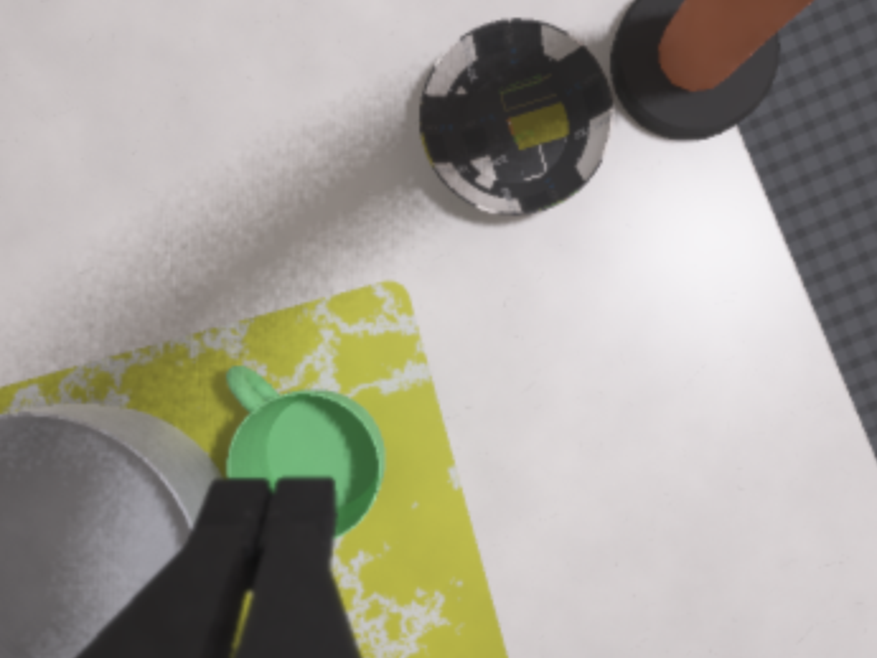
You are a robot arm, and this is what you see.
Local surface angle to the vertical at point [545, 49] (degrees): 34°
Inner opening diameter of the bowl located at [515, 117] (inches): 4.0 inches
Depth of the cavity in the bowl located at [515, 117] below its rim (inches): 1.2 inches
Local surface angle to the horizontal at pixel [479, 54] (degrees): 56°
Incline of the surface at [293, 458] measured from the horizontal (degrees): 0°
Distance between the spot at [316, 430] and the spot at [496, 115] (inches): 8.3 inches
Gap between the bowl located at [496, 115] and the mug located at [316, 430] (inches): 4.9 inches
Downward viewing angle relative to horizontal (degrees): 87°
